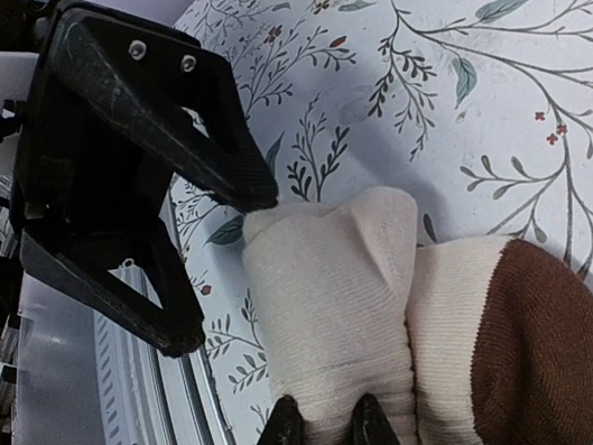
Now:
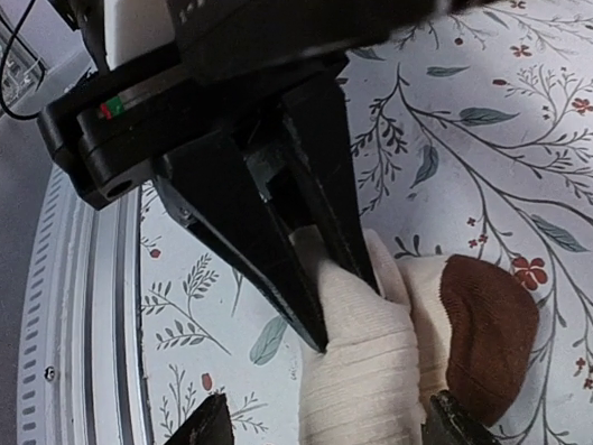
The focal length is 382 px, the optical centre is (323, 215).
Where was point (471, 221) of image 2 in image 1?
[539, 115]
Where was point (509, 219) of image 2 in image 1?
[581, 96]
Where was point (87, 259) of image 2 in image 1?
hidden
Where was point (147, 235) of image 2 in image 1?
[194, 275]
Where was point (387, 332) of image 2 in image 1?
moved
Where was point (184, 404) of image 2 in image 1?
out of view
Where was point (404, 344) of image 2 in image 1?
moved
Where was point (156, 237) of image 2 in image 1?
[203, 272]
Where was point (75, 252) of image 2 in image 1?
hidden
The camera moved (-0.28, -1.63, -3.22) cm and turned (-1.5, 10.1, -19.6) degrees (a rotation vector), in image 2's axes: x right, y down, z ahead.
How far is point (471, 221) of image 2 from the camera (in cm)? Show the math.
Match in image 1: (539, 115)
Lens distortion: too large to triangulate
Estimated depth ≈ 15.7 cm
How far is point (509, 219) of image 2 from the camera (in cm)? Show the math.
Match in image 1: (581, 96)
Lens distortion: too large to triangulate
Estimated depth ≈ 15.1 cm
